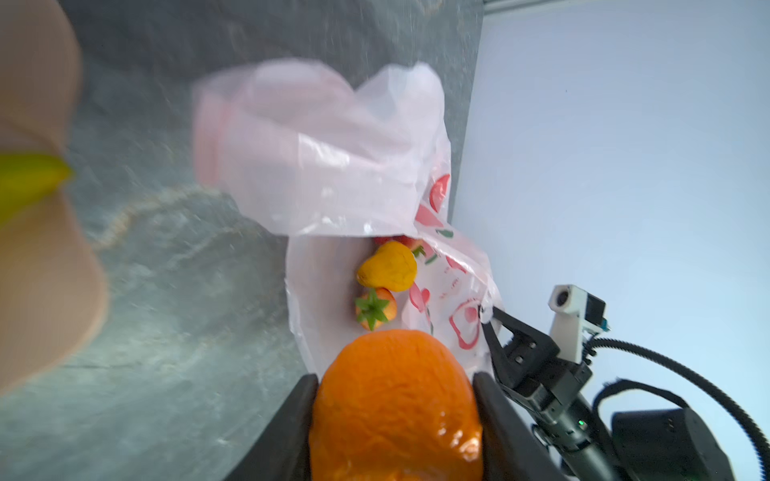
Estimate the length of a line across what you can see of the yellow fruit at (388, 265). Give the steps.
Physical size ≈ 7.0 cm
Opposite edges: (364, 261), (416, 270)
Apparent size = √((416 − 364)² + (270 − 261)²) = 53 px
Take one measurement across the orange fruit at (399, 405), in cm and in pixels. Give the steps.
Physical size ≈ 4.6 cm
Opposite edges: (314, 405), (475, 405)
Apparent size = 475 − 314 = 161 px
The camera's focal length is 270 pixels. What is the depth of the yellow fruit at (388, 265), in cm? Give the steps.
Distance = focal length × physical size / apparent size = 270 × 7.0 / 53 = 35.7 cm
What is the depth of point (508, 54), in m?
0.613
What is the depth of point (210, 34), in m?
0.176
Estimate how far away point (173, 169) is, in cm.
17.2
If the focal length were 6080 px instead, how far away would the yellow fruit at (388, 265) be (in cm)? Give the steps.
Distance = focal length × physical size / apparent size = 6080 × 7.0 / 53 = 803.0 cm
